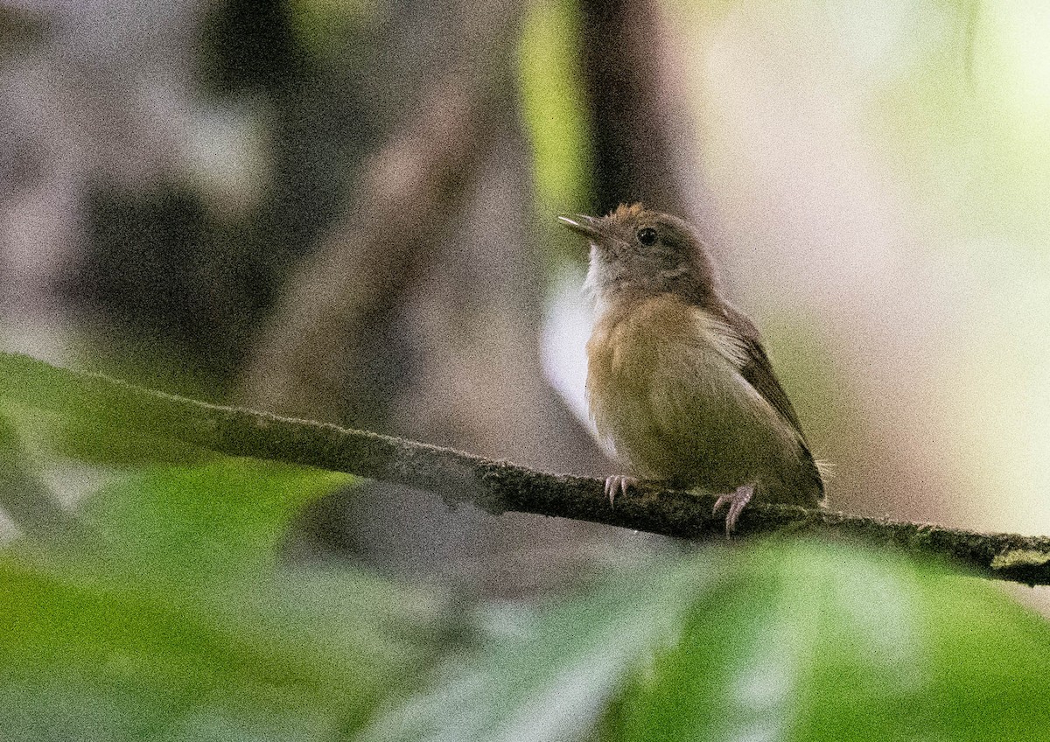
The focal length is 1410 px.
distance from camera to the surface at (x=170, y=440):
27.1 cm
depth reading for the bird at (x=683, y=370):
36.7 cm
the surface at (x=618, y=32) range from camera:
32.3 cm
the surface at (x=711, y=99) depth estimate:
32.1 cm
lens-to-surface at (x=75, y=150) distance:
30.2 cm
